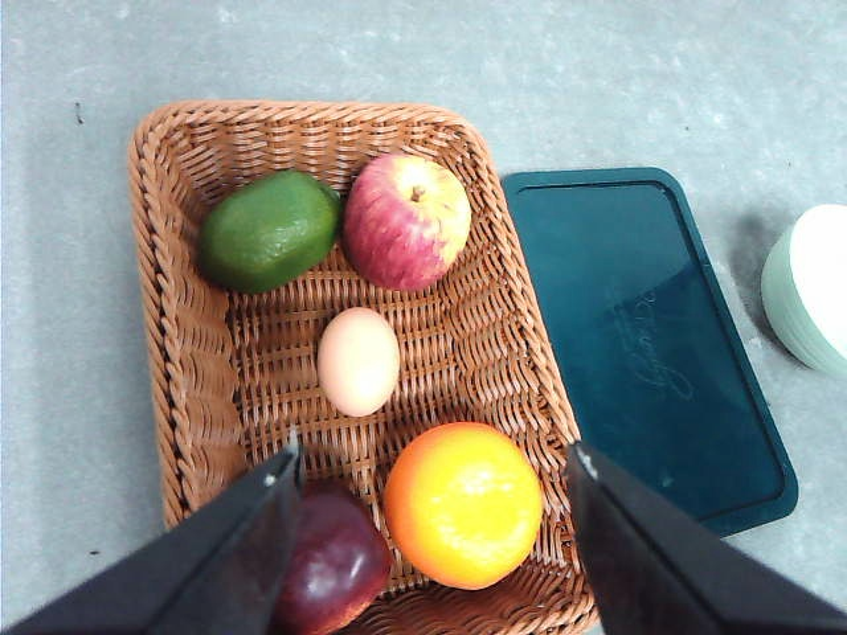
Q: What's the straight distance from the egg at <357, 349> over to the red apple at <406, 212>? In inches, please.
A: 3.0
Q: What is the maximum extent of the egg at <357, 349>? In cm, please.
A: 5.9
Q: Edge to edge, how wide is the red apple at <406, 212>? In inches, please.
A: 2.6
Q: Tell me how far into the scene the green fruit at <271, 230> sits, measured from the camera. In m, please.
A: 0.306
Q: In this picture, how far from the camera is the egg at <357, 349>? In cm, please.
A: 31.1
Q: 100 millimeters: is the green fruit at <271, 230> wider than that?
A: no
